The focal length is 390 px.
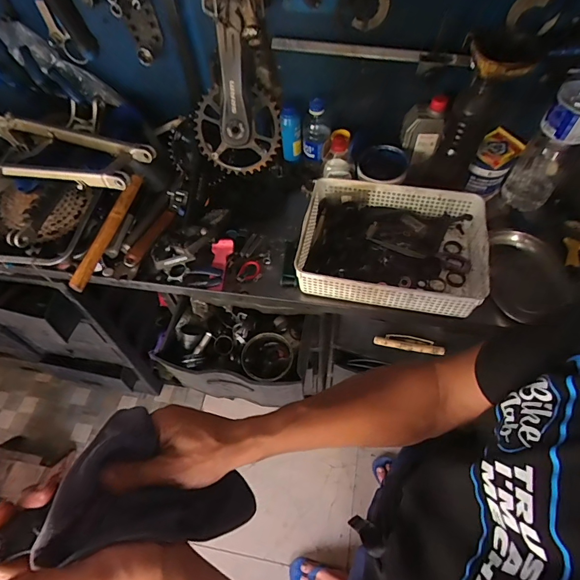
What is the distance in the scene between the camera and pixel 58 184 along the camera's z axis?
721 mm

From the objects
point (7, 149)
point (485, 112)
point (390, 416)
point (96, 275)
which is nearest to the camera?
point (390, 416)

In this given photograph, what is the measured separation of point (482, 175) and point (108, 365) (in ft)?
4.036

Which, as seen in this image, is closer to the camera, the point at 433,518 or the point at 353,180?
the point at 433,518

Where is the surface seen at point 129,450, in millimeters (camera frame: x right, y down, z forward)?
(-136, 136, 330)

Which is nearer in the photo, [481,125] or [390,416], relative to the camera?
[390,416]

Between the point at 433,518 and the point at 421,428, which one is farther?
the point at 421,428

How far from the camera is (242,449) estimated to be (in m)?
0.365

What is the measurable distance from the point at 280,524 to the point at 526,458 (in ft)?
4.024

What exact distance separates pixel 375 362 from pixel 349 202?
36.2 centimetres

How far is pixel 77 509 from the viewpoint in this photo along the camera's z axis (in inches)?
11.38

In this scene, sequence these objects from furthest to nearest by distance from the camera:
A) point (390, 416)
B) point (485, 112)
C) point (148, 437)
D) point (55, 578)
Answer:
point (485, 112), point (390, 416), point (148, 437), point (55, 578)

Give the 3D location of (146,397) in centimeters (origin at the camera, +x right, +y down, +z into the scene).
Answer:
(-57.1, 42.6, 155.1)

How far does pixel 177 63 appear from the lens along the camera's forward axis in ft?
2.689

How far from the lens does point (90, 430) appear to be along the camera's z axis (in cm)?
149.7

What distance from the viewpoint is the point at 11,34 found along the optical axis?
0.789 meters

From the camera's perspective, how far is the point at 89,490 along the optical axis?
29.6 cm

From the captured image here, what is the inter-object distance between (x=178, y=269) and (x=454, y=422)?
570mm

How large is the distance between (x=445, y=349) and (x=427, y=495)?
0.442 meters

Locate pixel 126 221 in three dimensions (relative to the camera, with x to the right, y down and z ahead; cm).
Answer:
(-34.8, -14.6, 82.9)

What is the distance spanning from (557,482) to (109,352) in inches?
49.11

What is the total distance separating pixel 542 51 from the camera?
64.6 cm

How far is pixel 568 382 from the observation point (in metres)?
0.247
